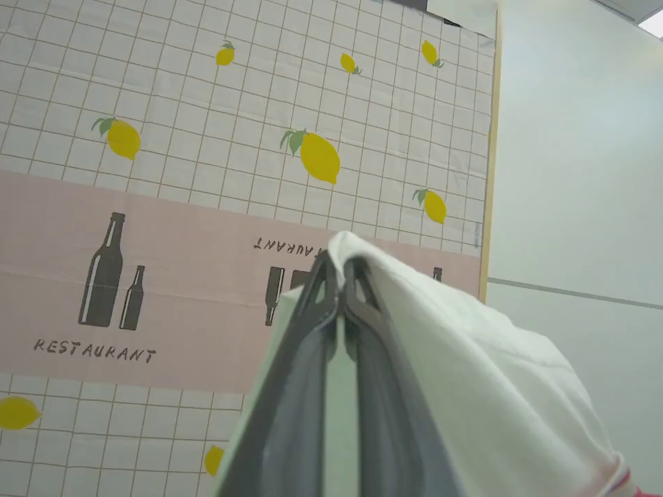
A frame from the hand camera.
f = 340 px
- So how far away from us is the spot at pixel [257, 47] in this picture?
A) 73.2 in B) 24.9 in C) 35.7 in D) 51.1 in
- B
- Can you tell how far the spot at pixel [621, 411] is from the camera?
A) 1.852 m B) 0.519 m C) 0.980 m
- C
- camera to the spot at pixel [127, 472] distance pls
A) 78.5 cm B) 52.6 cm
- B
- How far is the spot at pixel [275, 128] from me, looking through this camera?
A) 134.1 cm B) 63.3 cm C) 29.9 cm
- B
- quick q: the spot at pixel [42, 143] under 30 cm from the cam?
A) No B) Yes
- A
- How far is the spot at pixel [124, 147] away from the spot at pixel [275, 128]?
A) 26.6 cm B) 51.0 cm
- A
